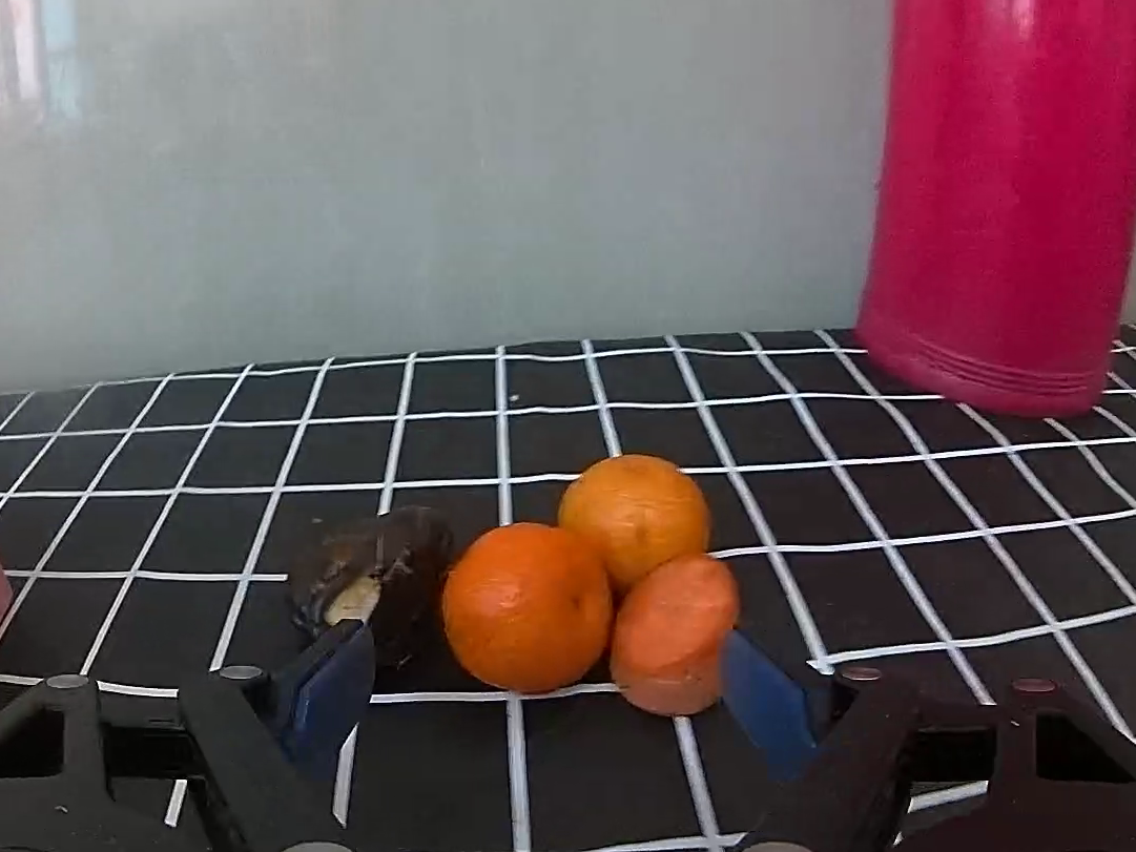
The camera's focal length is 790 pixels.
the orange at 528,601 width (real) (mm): 38
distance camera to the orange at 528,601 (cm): 16.8
